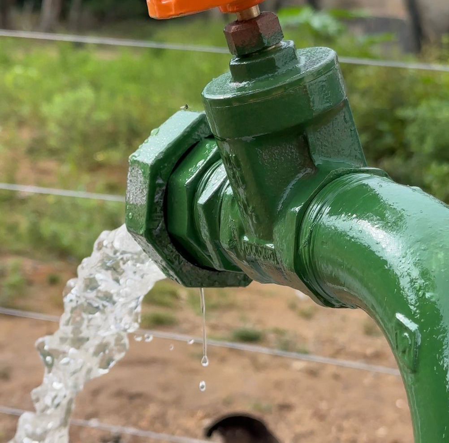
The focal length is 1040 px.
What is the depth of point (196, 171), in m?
0.46
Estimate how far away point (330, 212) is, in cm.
37.7
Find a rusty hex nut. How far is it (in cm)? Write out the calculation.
Pixel: (253, 34)
Edges: (227, 41), (280, 25)
Span in the image = sqrt((280 - 227)^2 + (41 - 25)^2) = 55 px
Actual span ≈ 2.1 cm
Depth = focal length * actual span / span in the image = 1040 * 2.1 / 55 = 39.7 cm
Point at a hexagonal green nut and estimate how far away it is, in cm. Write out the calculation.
Pixel: (155, 194)
Edges: (158, 128), (178, 282)
Span in the image = sqrt((178 - 158)^2 + (282 - 128)^2) = 155 px
Actual span ≈ 7.0 cm
Depth = focal length * actual span / span in the image = 1040 * 7.0 / 155 = 47.0 cm
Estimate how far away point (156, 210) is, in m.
0.47
